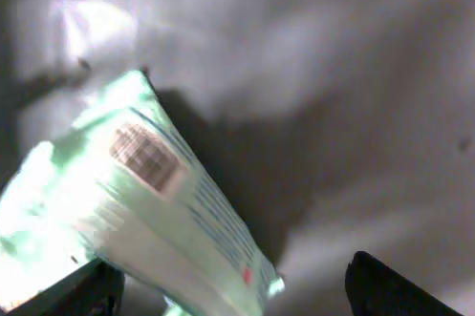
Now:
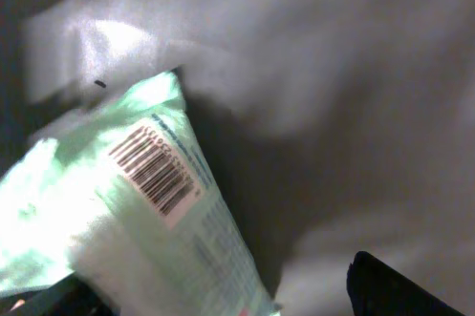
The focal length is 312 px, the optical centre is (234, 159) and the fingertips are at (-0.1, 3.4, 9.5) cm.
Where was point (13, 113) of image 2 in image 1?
[3, 91]
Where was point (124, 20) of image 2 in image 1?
[106, 2]
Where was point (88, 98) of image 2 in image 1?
[73, 78]
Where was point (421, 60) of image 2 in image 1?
[386, 42]
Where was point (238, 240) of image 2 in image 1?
[229, 209]
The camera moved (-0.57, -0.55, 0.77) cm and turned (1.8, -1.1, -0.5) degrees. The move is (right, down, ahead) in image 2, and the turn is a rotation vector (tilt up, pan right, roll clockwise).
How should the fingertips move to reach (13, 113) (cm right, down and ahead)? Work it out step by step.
Same point in image 1: (3, 91)
Lens distortion: small
With the camera's turn undone = (3, 91) rotated by (-1.8, 1.1, 0.5) degrees = (14, 100)
Disparity in y = 100 − 113 = -13 px
Pixels from centre = 100 − 159 = -59 px
Depth = (focal length × move down − pixels from centre × move ahead) ÷ disparity = (312 × (-0.55) − (-59) × 0.77) ÷ (-13) = (-171.6 − (-45.43)) ÷ (-13) = -126.17 ÷ (-13) = 9.7 cm
Right of the camera = (x − centre x) × depth ÷ focal length = (13 − 234) × 9.7 ÷ 312 = -6.9 cm
Down from the camera = (y − centre y) × depth ÷ focal length = (113 − 159) × 9.7 ÷ 312 = -1.4 cm
From the fingertips = (right, down, depth) − fingertips = (-6.9, -1.4, 9.7) − (-0.1, 3.4, 9.5) = (-6.8, -4.8, 0.2) cm
If I closed now, would that point be between the fingertips? no
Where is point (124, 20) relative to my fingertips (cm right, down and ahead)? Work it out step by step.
Same point in image 1: (106, 2)
Lens distortion: small
With the camera's turn undone = (106, 2) rotated by (-1.8, 1.1, 0.5) degrees = (116, 14)
Disparity in x = 116 − 124 = -8 px, too small to triangulate
Depth ≈ 9.2 cm
Right of the camera = (x − centre x) × depth ÷ focal length = (124 − 234) × 9.2 ÷ 312 = -3.2 cm
Down from the camera = (y − centre y) × depth ÷ focal length = (20 − 159) × 9.2 ÷ 312 = -4.1 cm
From the fingertips = (right, down, depth) − fingertips = (-3.2, -4.1, 9.2) − (-0.1, 3.4, 9.5) = (-3.1, -7.5, -0.3) cm
If I closed now, would that point be between the fingertips? no
